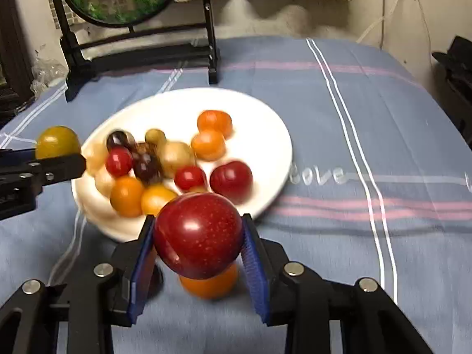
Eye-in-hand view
* **the red fruit at (198,235) real width:** 3.6 centimetres
* **the red fruit at (198,235) to the plate at (245,106) straight line:** 27.1 centimetres
* **closest between the red fruit at (198,235) and the plate at (245,106):** the red fruit
